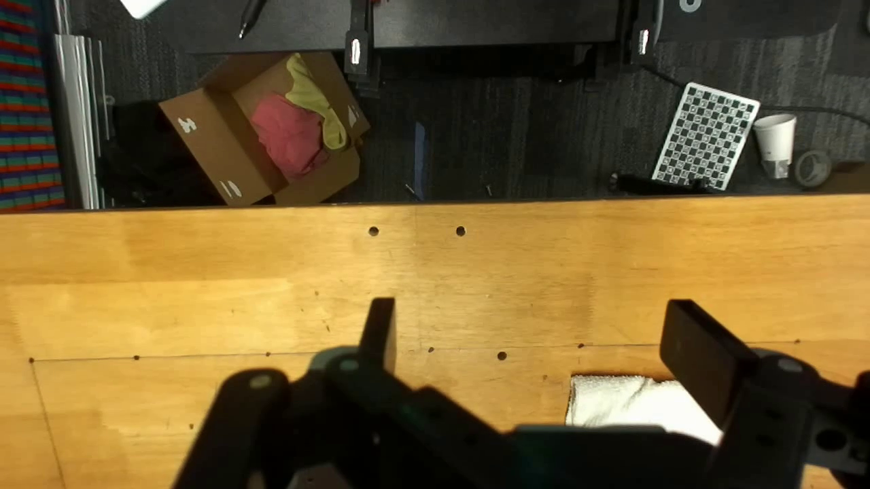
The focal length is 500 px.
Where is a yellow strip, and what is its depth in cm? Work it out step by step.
Location: (312, 96)
Edge pixels: (285, 64), (337, 149)
Span in the image = √((337 - 285)² + (149 - 64)²) = 100 px
Physical span ≈ 21.4 cm
Depth = focal length × physical span / span in the image = 500 × 21.4 / 100 = 107.0 cm
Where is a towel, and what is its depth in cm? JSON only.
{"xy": [612, 397], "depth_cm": 48.8}
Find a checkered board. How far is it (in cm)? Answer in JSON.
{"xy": [707, 138], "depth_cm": 126.9}
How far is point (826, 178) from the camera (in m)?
1.263
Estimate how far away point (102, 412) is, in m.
0.503
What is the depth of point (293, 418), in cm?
10.8
